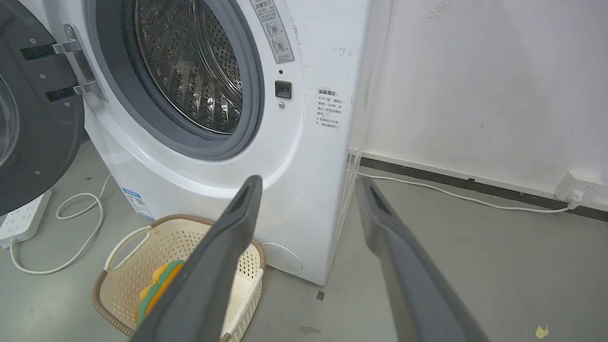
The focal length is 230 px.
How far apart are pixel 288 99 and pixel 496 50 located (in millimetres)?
635

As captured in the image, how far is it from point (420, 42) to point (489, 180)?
1.716 ft

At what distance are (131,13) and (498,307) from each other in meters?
1.008

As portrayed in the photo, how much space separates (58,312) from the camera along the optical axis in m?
0.519

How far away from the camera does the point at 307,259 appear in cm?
49.9

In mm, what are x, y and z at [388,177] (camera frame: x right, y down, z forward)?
(330, 34, 890)

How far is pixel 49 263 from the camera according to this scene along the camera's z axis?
2.016ft

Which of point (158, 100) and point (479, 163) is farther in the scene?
point (479, 163)

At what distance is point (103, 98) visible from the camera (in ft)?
1.516

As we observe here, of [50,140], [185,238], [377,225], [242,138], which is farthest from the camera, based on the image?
[185,238]

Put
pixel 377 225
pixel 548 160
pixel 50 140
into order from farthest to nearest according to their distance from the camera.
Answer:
pixel 548 160, pixel 50 140, pixel 377 225

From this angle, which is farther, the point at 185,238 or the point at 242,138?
the point at 185,238

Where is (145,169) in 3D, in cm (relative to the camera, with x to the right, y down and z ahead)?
(-36.3, 0.2, 53.1)

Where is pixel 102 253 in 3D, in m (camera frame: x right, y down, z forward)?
(-0.573, 0.244, 0.645)

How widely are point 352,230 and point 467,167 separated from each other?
1.529 ft

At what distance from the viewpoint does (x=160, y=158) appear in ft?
1.694

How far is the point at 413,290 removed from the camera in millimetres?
62

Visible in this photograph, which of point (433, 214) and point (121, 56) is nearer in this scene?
point (121, 56)

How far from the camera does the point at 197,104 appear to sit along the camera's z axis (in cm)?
53.7

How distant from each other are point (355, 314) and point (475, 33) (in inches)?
30.24

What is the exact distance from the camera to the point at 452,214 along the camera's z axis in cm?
76.0

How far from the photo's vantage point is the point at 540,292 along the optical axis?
55.6 centimetres

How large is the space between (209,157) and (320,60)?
29.6 cm
